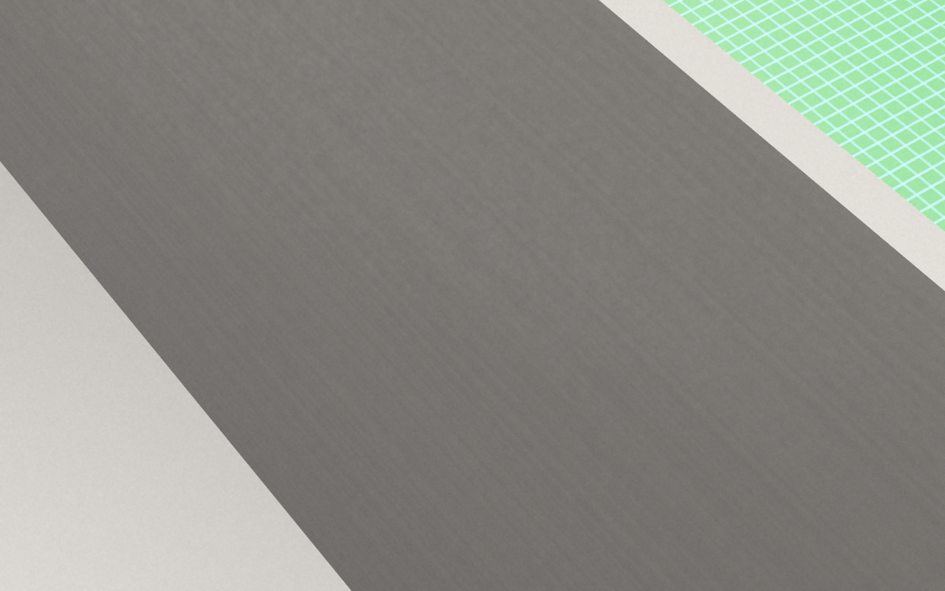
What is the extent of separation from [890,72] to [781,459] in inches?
49.78

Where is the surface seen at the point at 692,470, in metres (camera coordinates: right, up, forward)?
(0.030, -0.024, 0.306)

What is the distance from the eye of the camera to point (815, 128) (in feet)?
0.826

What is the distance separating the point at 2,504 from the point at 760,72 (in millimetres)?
1083

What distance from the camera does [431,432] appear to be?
388 millimetres

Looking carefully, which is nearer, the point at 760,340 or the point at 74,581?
the point at 760,340

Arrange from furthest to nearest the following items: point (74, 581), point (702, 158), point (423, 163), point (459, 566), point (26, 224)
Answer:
point (26, 224)
point (74, 581)
point (459, 566)
point (423, 163)
point (702, 158)

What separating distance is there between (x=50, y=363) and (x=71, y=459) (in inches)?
1.21

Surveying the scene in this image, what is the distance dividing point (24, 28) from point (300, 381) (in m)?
0.115

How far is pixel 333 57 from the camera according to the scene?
1.143 ft

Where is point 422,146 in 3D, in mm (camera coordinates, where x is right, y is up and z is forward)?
(-8, 22, 334)

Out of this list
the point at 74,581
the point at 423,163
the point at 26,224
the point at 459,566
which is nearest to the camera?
the point at 423,163

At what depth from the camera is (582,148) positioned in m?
0.290

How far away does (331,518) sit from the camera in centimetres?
46.3

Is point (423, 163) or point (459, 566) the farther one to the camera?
point (459, 566)

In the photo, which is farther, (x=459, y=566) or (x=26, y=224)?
(x=26, y=224)

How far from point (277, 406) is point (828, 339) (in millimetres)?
218

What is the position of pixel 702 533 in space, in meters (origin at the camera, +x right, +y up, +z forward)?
(0.032, -0.033, 0.312)

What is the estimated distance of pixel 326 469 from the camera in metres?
0.450

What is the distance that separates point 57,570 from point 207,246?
0.277 ft

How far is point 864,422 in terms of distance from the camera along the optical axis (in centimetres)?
26.0

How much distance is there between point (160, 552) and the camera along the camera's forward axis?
19.03 inches

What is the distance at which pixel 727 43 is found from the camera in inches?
60.44
